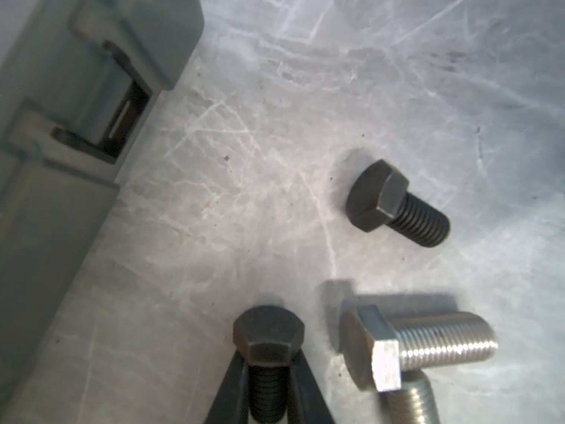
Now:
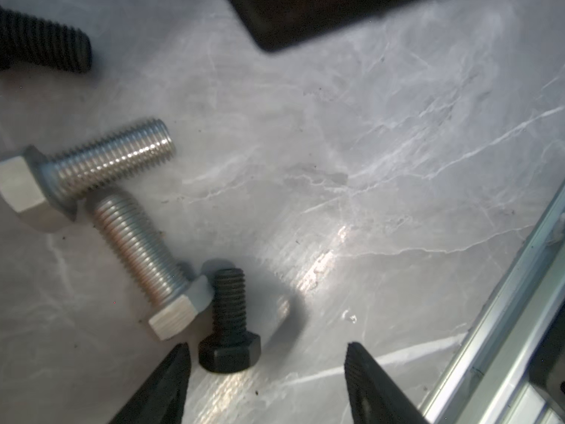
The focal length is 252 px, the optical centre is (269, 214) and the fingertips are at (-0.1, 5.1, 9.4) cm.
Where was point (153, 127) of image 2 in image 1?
[476, 324]
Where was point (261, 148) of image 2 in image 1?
[548, 367]
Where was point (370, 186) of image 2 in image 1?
out of view
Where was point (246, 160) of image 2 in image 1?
[527, 373]
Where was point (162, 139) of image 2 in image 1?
[485, 341]
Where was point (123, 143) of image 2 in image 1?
[450, 333]
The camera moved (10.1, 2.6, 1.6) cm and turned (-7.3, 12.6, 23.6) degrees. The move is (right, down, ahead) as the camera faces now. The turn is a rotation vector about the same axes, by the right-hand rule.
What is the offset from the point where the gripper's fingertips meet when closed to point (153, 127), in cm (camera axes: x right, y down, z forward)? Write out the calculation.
Match in image 1: (476, 324)
Lens distortion: small
With the camera's turn undone = (476, 324) rotated by (7.3, -12.6, -23.6) degrees = (409, 210)
Disparity in x = 409 - 153 = 256 px
Pixels from centre = 409 - 269 = 140 px
Depth = (focal length × move right - pixels from centre × move ahead) / disparity = (252 × 10.1 - 140 × 1.6) / 256 = (2545.2 - 224) / 256 = 2321.2 / 256 = 9.1 cm
Right of the camera ≈ -4.2 cm
Down from the camera ≈ -2.9 cm
Offset = (right, down, depth) - fingertips = (-4.2, -2.9, 9.1) - (-0.1, 5.1, 9.4) = (-4.1, -8.0, -0.3) cm
Would closing now pinch that exact spot? no
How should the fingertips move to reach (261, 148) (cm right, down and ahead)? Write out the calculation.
Match in image 1: (548, 367)
Lens distortion: small
With the camera's turn undone = (548, 367) rotated by (7.3, -12.6, -23.6) degrees = (463, 218)
Disparity in x = 463 - 261 = 202 px
Pixels from centre = 463 - 269 = 194 px
Depth = (focal length × move right - pixels from centre × move ahead) / disparity = (252 × 10.1 - 194 × 1.6) / 202 = (2545.2 - 310.4) / 202 = 2234.8 / 202 = 11.1 cm
Right of the camera ≈ -0.3 cm
Down from the camera ≈ -2.7 cm
Offset = (right, down, depth) - fingertips = (-0.3, -2.7, 11.1) - (-0.1, 5.1, 9.4) = (-0.2, -7.8, 1.7) cm
Would closing now pinch that exact spot? no
